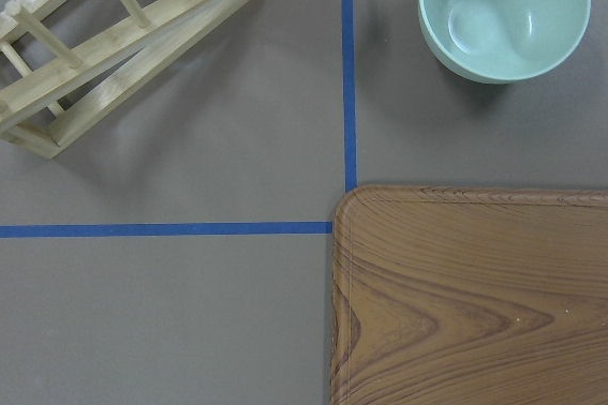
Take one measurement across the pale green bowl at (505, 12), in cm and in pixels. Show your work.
Real span ≈ 13.3 cm
Edge pixels: (419, 16), (589, 16)
Span in pixels = 589 − 419 = 170 px
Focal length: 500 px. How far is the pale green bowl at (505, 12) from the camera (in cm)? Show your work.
Depth = focal length × real span ÷ span in pixels = 500 × 13.3 ÷ 170 = 39.1 cm
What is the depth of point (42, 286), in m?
0.413
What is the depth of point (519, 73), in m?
0.396
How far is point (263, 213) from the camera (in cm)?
42.2
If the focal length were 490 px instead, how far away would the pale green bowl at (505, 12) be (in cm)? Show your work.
Depth = focal length × real span ÷ span in pixels = 490 × 13.3 ÷ 170 = 38.3 cm
